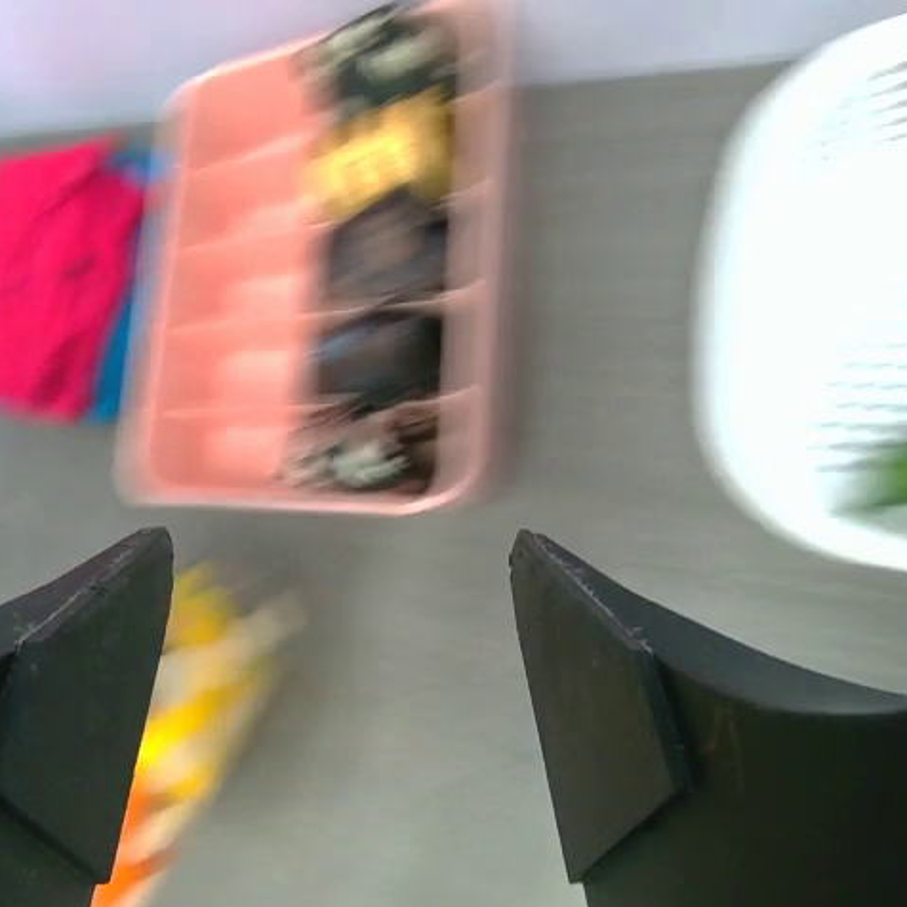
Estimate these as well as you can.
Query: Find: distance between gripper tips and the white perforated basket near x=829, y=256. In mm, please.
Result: 377 mm
